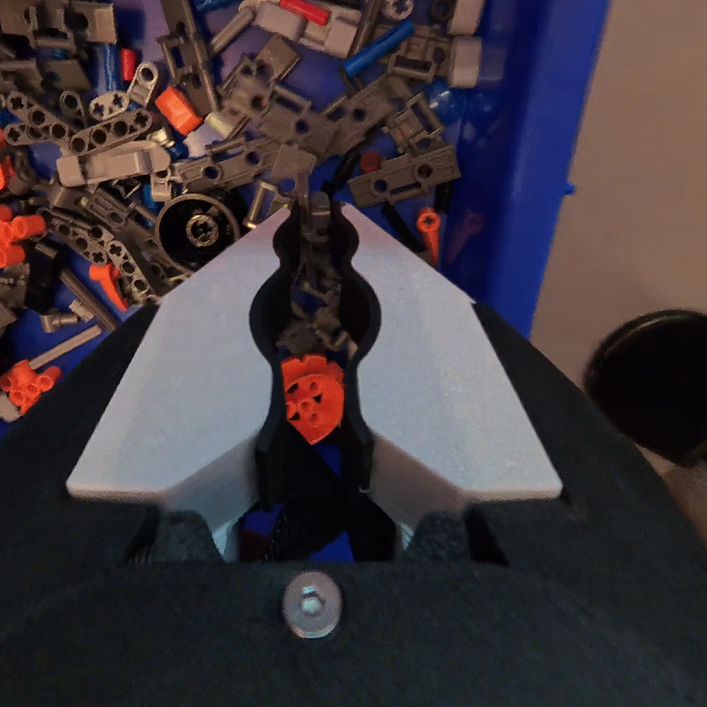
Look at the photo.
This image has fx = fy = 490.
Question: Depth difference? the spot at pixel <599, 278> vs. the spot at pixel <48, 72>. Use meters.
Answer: By about 0.05 metres.

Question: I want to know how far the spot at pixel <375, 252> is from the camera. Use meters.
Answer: Looks like 0.11 metres.

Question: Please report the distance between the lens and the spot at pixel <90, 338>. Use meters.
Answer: That's 0.20 metres.

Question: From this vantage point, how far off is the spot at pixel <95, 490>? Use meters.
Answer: 0.07 metres from the camera.

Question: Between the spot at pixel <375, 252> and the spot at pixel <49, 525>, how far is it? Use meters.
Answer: approx 0.08 metres

